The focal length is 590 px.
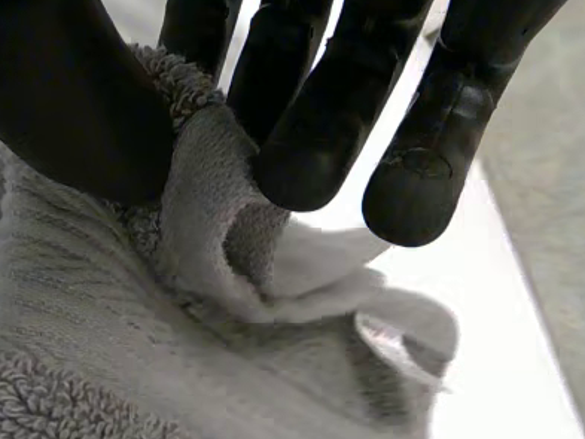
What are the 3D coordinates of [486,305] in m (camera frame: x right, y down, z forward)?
(0.174, 0.079, 0.552)

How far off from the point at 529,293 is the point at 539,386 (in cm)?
13.3

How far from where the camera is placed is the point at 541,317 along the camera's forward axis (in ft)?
2.143

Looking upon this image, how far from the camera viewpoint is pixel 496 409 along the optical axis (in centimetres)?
46.4

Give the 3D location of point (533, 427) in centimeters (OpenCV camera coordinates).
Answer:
(19.8, 17.3, 50.3)

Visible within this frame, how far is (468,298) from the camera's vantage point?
1.728ft

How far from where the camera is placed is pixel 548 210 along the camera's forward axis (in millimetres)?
693

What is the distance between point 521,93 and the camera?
76.5cm

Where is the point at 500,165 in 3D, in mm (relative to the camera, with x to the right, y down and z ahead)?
(250, -64, 748)

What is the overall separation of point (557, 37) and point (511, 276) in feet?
1.033

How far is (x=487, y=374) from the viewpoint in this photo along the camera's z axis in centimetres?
48.4

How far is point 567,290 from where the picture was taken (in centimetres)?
64.9

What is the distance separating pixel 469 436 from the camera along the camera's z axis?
1.345ft

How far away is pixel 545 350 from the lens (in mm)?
619
